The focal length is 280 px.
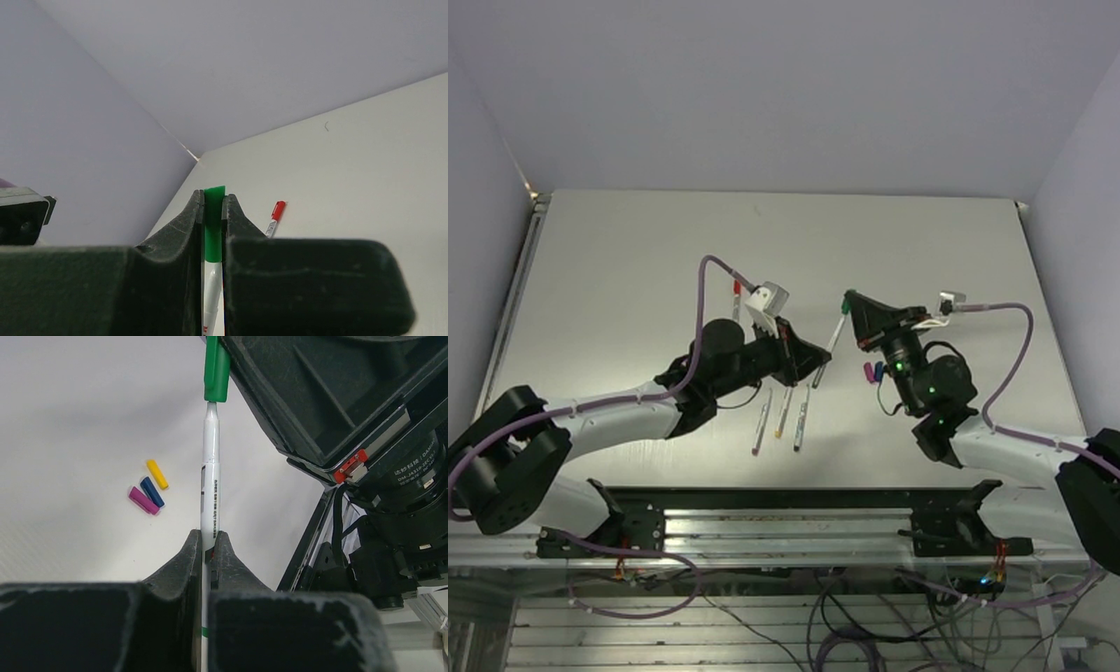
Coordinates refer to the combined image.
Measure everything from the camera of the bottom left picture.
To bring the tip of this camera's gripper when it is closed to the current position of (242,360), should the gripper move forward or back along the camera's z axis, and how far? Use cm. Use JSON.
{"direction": "back", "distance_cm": 3.3}

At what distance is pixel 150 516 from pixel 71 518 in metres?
0.09

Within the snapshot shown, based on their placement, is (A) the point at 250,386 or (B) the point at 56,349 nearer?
(A) the point at 250,386

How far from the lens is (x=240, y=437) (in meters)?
0.52

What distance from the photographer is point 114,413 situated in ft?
1.21

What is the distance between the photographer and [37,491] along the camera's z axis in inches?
10.65

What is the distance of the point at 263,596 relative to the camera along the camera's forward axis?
3.4 cm

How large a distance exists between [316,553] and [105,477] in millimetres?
384

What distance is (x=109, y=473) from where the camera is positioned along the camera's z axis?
0.33 metres

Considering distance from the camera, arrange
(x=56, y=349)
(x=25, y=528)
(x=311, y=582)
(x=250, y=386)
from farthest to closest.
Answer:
(x=311, y=582) → (x=56, y=349) → (x=25, y=528) → (x=250, y=386)

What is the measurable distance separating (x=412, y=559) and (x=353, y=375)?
0.16m

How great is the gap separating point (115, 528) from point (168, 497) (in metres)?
0.08

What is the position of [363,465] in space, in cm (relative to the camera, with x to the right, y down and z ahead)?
(6.8, -2.0, 13.2)

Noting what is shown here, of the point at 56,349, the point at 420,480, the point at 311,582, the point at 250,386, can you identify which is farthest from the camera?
the point at 311,582

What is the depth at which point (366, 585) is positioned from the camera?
0.37 m

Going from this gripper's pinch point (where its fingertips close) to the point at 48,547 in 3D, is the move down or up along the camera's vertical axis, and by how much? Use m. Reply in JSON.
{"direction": "down", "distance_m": 0.021}

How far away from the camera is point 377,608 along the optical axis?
35.8 centimetres

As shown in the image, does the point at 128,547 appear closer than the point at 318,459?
No

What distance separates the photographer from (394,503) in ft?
0.58

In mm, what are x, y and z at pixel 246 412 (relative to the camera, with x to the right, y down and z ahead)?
(48, -196, 575)

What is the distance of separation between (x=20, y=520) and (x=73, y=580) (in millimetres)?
74

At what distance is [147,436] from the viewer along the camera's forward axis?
38.7 cm

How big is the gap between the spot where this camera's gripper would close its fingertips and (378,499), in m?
0.11

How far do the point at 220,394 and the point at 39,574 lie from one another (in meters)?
0.23

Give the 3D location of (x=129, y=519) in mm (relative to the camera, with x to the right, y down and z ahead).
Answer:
(-109, 15, 316)

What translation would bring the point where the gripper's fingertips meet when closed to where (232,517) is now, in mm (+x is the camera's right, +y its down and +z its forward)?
(13, -1, 269)

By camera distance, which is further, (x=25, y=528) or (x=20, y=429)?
(x=20, y=429)
